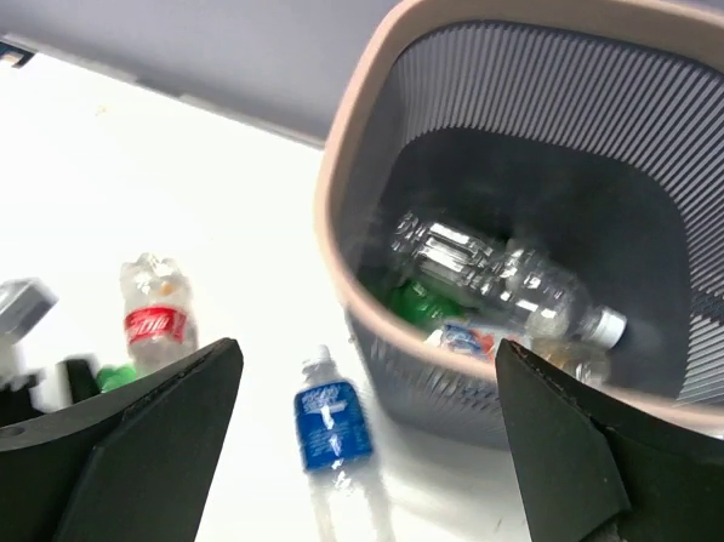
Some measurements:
(1) Tell me the sideways distance I'd have to cover to line up with the bin seen at 604,126. Give it in metres. Reply in plain English.
Solution: Probably 0.162 m right.
(2) How far ahead along the tool axis is the bin seen at 604,126 from the TCP in metres? Reply in plain English.
Solution: The bin seen at 604,126: 0.233 m.
